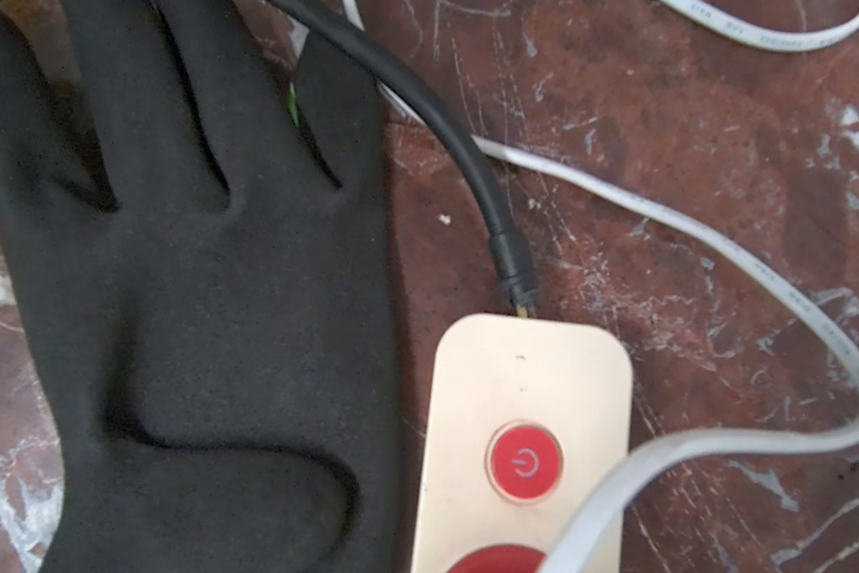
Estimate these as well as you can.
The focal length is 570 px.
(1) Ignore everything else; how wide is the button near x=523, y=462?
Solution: 1.7 centimeters
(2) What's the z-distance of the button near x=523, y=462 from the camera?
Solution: 12.8 centimeters
